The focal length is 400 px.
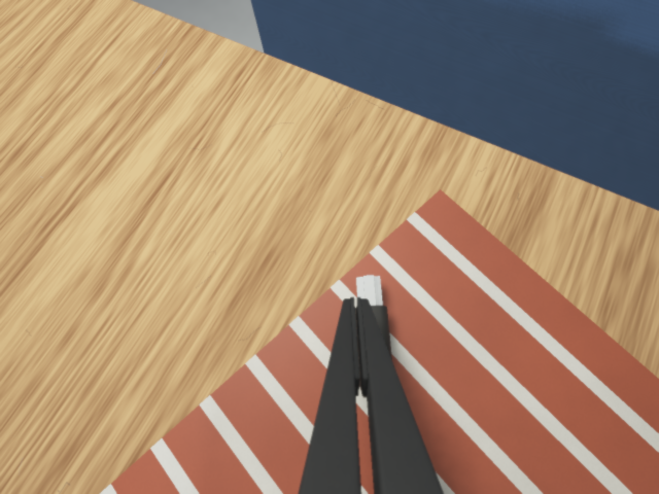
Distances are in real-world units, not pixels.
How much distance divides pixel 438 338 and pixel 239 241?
0.377 feet

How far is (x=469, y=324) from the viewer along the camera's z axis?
0.195 m

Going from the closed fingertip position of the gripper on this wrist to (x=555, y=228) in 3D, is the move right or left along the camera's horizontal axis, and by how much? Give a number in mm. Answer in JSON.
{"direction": "right", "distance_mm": 108}

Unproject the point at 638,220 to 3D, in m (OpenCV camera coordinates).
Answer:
(0.163, -0.014, 0.210)

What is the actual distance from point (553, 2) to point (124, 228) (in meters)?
0.433

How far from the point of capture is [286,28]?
59.5cm

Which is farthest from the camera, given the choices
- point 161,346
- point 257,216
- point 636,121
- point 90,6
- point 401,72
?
point 401,72

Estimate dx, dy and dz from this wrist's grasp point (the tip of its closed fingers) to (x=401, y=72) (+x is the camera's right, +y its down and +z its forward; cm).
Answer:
(8.9, -27.1, 38.5)

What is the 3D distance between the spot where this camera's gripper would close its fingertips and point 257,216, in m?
0.082

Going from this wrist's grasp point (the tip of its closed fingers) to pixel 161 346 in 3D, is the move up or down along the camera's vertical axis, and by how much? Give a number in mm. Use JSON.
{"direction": "down", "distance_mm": 24}

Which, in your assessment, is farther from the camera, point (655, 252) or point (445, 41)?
point (445, 41)

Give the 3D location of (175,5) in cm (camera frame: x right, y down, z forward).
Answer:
(-46.2, -72.5, 119.4)

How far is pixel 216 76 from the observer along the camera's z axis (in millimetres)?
256

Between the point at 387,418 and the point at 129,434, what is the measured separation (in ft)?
0.441

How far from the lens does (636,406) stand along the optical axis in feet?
0.590

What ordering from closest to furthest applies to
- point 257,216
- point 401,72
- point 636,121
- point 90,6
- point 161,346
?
point 161,346, point 257,216, point 90,6, point 636,121, point 401,72

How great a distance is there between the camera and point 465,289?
0.201m

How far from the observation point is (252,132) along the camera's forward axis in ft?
0.788

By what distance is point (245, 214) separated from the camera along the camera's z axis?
222 mm

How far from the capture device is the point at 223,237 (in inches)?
8.58

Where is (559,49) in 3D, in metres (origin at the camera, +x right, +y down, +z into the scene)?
(0.244, -0.209, 0.421)

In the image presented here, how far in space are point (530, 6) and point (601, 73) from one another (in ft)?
0.349

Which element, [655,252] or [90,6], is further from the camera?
[90,6]

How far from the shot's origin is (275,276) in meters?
0.209

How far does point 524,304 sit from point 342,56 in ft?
1.656

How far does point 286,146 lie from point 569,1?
33.8 cm

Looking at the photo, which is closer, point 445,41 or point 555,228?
point 555,228
